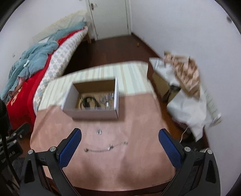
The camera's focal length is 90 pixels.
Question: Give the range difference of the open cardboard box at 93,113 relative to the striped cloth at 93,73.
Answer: -0.171 metres

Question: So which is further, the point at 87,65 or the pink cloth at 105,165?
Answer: The point at 87,65

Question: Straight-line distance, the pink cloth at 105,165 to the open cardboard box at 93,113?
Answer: 0.166 metres

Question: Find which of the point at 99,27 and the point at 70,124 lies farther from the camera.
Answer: The point at 99,27

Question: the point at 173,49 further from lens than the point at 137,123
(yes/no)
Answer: Yes

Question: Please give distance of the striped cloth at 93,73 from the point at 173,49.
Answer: 0.882 metres

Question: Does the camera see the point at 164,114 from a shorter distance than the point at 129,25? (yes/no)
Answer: Yes

